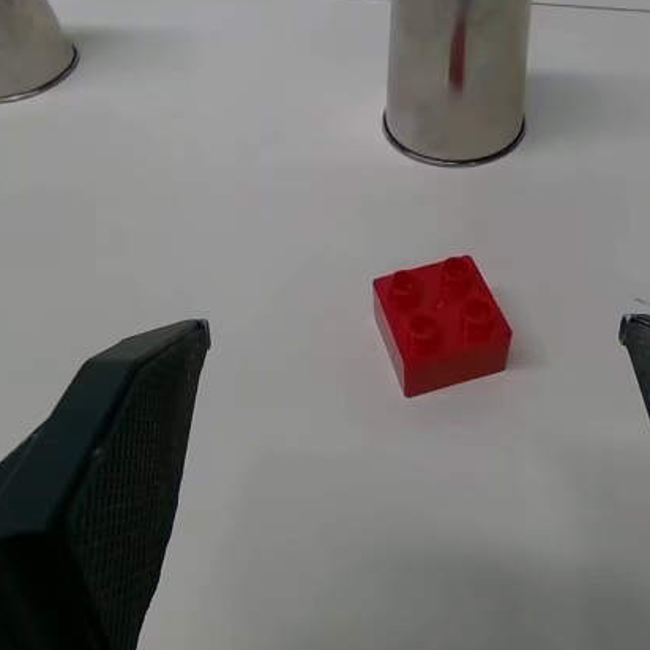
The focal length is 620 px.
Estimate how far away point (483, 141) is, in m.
0.25
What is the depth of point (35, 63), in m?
0.30
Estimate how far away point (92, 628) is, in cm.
6.1
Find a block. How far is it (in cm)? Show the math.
Pixel: (444, 322)
Endpoints: (426, 266), (460, 382)
Size in pixels = √((460 − 426)² + (382 − 266)²) = 121 px
Physical size ≈ 3.6 cm
Depth = focal length × physical size / size in pixels = 620 × 3.6 / 121 = 18.4 cm
